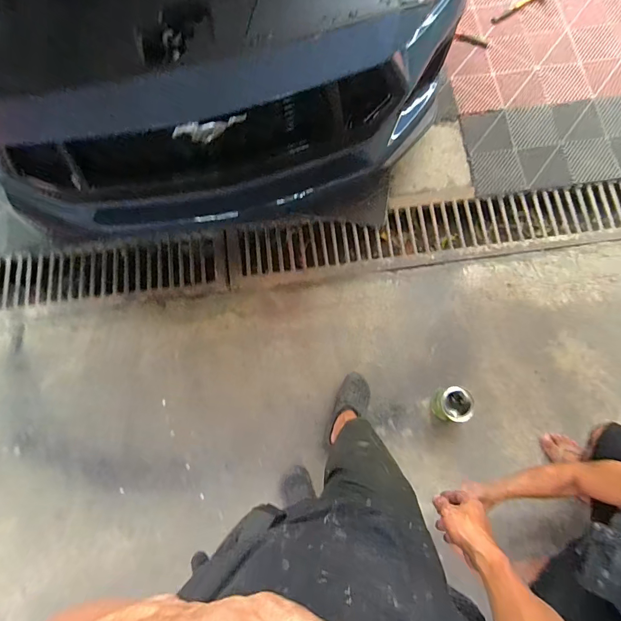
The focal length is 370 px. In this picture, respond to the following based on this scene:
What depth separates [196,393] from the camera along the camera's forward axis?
1.419 meters

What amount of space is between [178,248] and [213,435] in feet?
2.554

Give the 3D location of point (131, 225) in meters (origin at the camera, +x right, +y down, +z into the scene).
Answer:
(-0.755, -0.358, 1.578)

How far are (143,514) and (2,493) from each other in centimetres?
54.1

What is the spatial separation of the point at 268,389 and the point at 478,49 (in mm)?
1905

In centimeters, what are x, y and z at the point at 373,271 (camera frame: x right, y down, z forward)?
(26.0, -16.0, 154.6)

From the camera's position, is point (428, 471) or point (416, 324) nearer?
point (428, 471)

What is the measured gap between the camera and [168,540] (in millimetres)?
1305

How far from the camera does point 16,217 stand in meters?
1.599

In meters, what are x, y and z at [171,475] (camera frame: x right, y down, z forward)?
(-0.504, 0.597, 1.353)

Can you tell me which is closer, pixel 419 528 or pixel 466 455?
pixel 419 528

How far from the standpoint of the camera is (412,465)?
1.293 meters

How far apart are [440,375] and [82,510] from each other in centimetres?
140.7

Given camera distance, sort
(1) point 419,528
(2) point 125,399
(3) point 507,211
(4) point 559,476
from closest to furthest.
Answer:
(1) point 419,528 < (4) point 559,476 < (2) point 125,399 < (3) point 507,211

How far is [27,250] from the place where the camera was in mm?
1607

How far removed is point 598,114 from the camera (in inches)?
67.39

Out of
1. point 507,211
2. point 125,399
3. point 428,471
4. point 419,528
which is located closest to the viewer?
point 419,528

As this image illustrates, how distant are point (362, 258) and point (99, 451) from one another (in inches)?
49.44

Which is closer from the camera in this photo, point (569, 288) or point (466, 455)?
point (466, 455)

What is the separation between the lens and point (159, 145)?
1087mm

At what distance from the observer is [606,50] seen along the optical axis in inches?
73.87

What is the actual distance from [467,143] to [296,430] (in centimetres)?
145.4

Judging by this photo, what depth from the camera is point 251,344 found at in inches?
56.53
